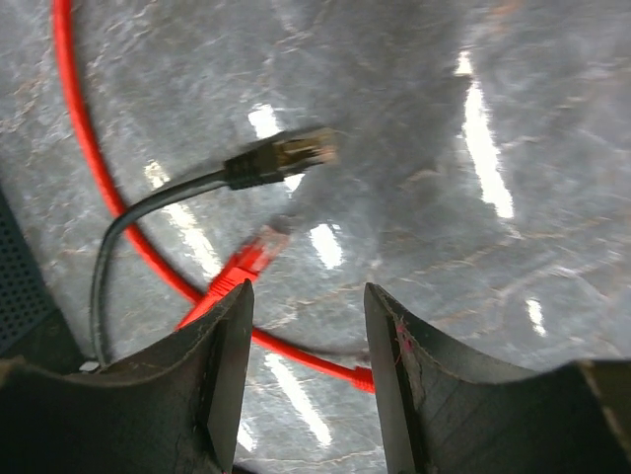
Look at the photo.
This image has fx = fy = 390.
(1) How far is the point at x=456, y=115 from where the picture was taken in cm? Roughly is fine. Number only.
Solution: 13
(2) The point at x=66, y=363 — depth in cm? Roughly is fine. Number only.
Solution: 23
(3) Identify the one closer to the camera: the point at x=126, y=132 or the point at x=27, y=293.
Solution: point at x=126, y=132
